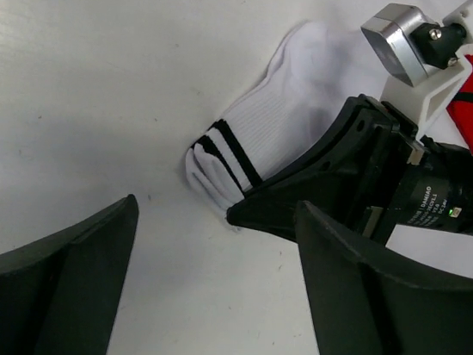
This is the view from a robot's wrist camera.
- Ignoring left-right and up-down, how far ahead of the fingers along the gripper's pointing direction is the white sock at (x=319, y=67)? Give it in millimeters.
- 166 millimeters
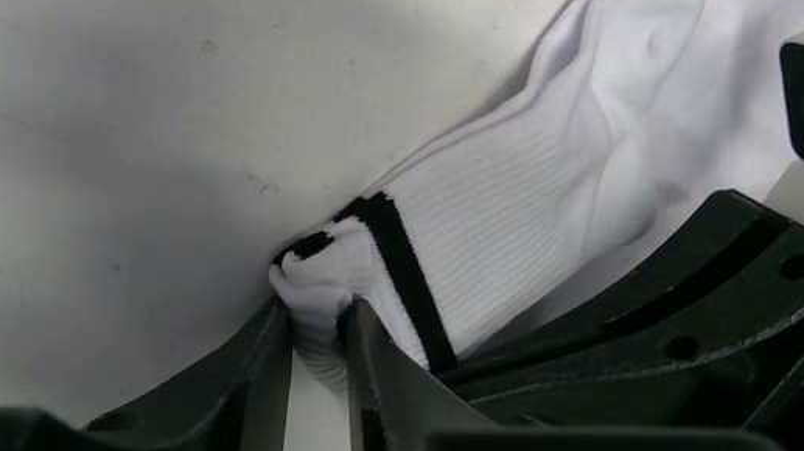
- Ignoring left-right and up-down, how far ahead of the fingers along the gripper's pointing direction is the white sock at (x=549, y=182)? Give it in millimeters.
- 44 millimeters
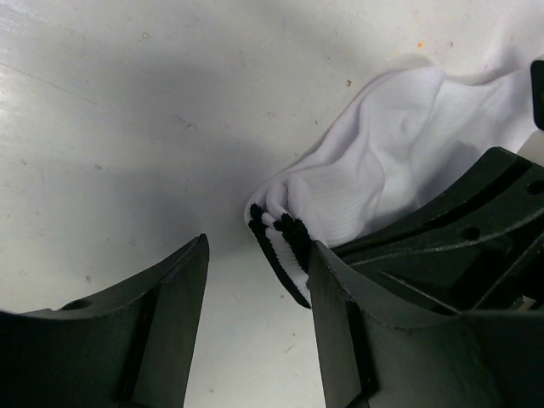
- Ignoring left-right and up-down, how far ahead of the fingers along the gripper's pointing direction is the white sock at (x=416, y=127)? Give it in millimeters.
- 65 millimeters
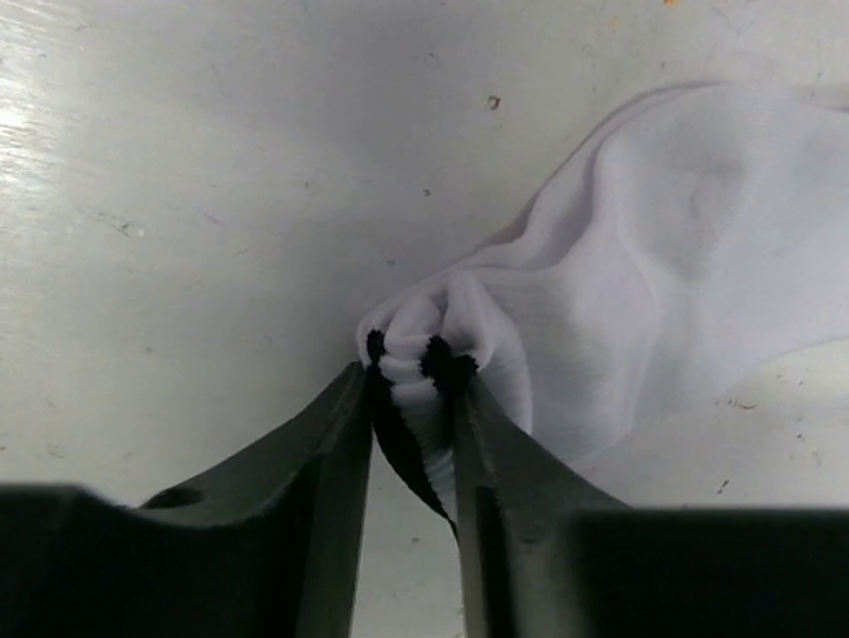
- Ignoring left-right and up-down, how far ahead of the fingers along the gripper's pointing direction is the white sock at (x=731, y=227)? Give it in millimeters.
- 45 millimeters
